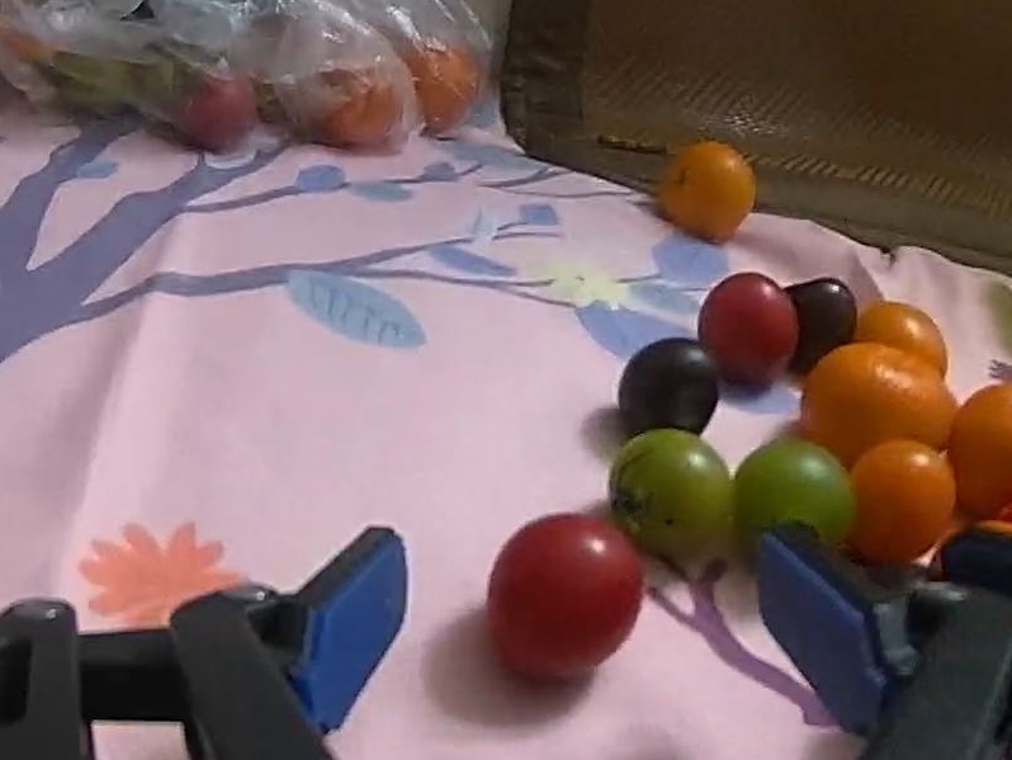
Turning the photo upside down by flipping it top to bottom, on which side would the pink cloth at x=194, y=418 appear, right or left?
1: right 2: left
2: left
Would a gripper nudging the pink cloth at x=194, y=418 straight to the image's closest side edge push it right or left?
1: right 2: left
2: left
